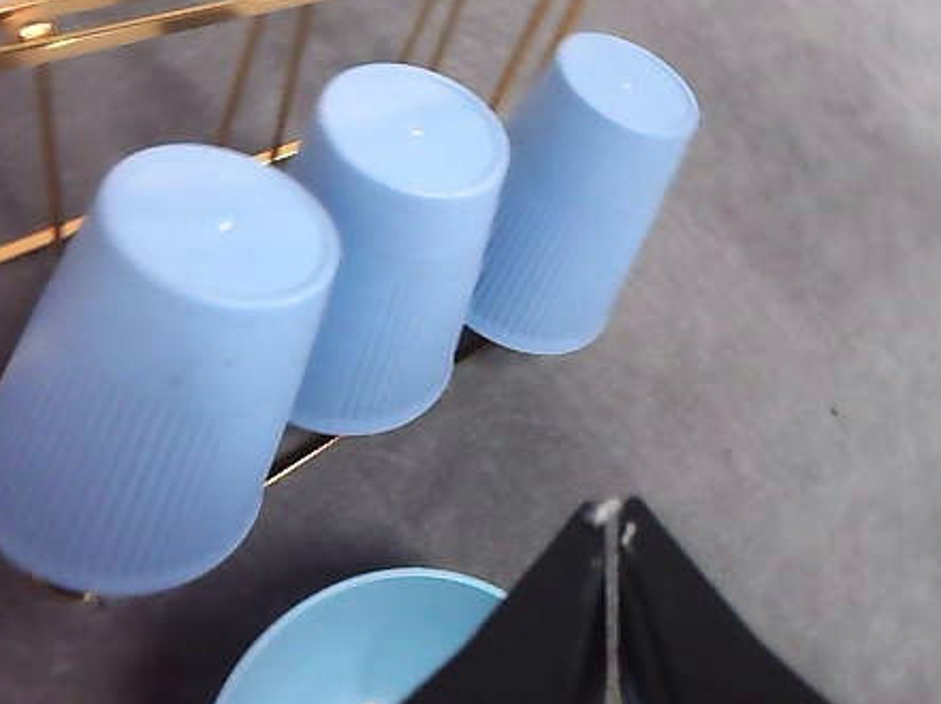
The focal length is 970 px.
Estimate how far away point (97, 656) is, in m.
0.307
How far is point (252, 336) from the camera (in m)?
0.235
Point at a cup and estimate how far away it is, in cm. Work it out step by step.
Pixel: (122, 442)
Opposite edges: (58, 585), (267, 167)
Size in pixels = √((267 − 58)² + (585 − 167)²) = 467 px
Real size ≈ 12.9 cm
Distance from the camera = focal length × real size / size in pixels = 970 × 12.9 / 467 = 26.8 cm
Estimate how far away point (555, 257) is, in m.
0.362
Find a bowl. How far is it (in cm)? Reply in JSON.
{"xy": [351, 651], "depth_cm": 30.9}
